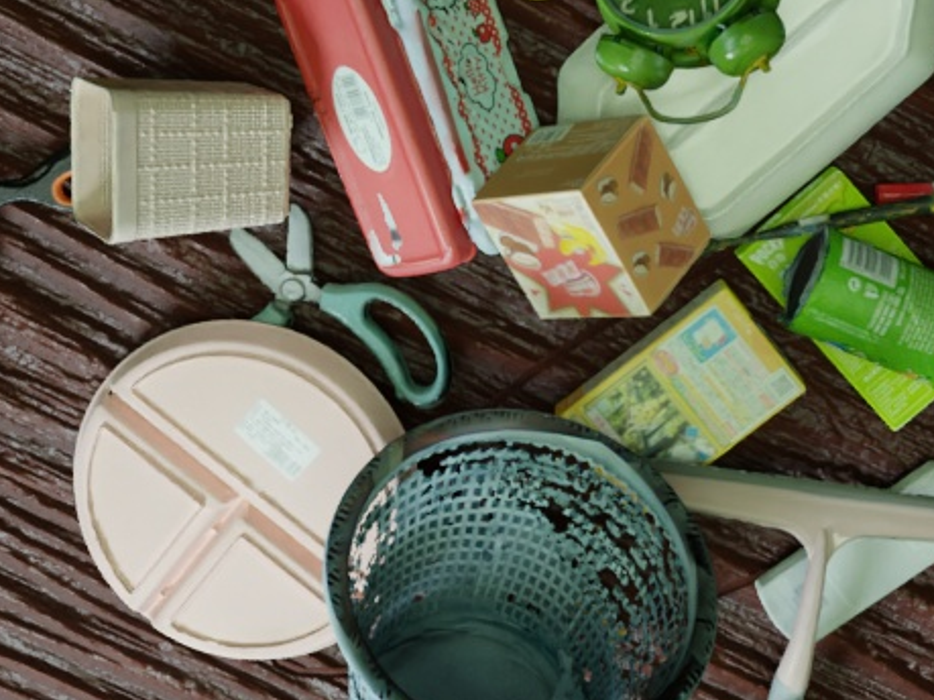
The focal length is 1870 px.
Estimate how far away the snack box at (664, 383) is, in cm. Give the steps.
Edge pixels: (562, 417), (729, 288)
Physical span ≈ 13.5 cm
Span in the image = √((729 - 562)² + (417 - 288)²) = 211 px
Distance from the camera = focal length × physical span / span in the image = 1870 × 13.5 / 211 = 119.6 cm
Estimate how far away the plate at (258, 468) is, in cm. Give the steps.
Edge pixels: (237, 321), (239, 660)
Physical span ≈ 21.5 cm
Span in the image = √((239 - 237)² + (660 - 321)²) = 339 px
Distance from the camera = focal length × physical span / span in the image = 1870 × 21.5 / 339 = 118.6 cm
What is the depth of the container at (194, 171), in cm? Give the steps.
Edge pixels: (68, 153), (290, 152)
Physical span ≈ 13.2 cm
Span in the image = √((290 - 68)² + (153 - 152)²) = 222 px
Distance from the camera = focal length × physical span / span in the image = 1870 × 13.2 / 222 = 111.2 cm
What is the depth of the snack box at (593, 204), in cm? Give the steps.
Edge pixels: (542, 128), (644, 317)
Physical span ≈ 12.9 cm
Span in the image = √((644 - 542)² + (317 - 128)²) = 215 px
Distance from the camera = focal length × physical span / span in the image = 1870 × 12.9 / 215 = 112.2 cm
